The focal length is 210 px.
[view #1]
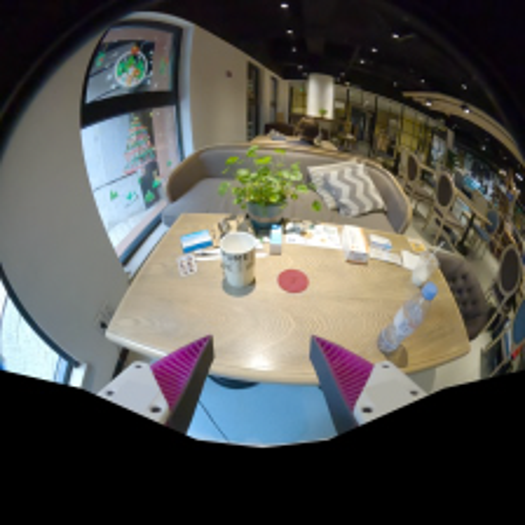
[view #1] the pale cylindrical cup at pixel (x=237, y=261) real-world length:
151 mm
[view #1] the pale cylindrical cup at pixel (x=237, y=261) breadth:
81 mm
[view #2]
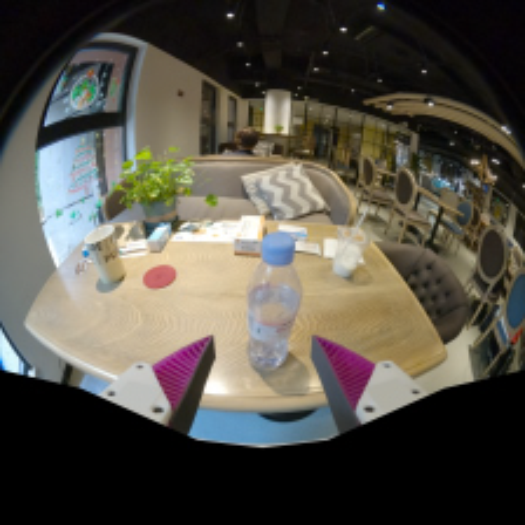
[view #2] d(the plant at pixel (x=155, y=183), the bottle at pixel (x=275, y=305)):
560 mm
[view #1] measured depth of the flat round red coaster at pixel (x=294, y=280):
587 mm
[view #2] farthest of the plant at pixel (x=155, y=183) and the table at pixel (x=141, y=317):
the plant
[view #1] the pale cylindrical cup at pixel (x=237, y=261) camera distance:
485 mm
